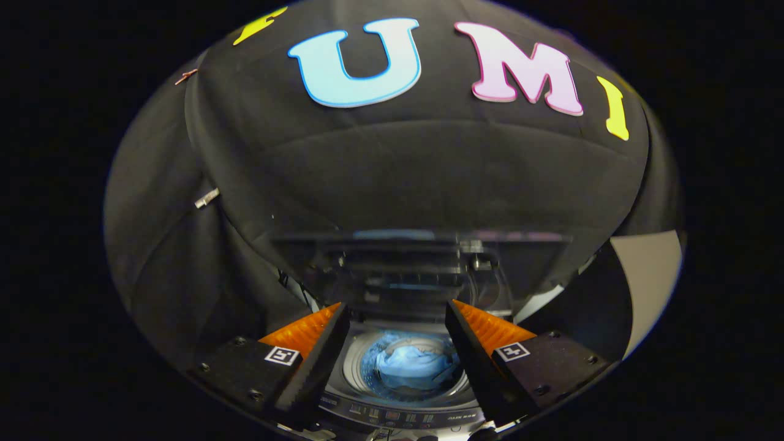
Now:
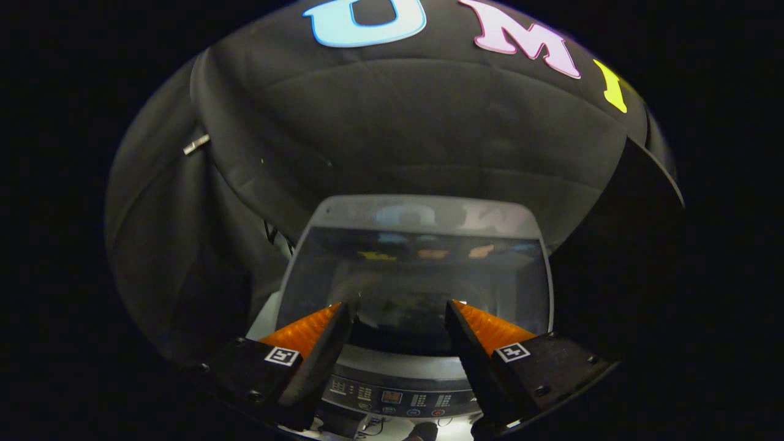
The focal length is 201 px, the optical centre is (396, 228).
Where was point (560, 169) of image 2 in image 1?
[557, 217]
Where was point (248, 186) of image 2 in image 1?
[261, 239]
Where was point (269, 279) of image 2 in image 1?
[284, 315]
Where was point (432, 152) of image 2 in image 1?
[432, 216]
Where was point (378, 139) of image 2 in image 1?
[381, 206]
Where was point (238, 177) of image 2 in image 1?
[250, 231]
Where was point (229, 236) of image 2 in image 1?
[245, 280]
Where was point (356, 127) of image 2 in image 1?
[359, 195]
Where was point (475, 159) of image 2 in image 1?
[472, 219]
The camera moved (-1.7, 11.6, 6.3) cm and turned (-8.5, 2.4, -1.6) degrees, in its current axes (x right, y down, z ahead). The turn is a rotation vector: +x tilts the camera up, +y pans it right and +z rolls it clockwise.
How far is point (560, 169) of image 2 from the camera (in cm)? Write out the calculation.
In image 1: (557, 217)
Lens distortion: too large to triangulate
Depth: about 46.6 cm
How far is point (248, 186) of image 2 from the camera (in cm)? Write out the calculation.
In image 1: (261, 239)
Lens distortion: too large to triangulate
Depth: about 58.9 cm
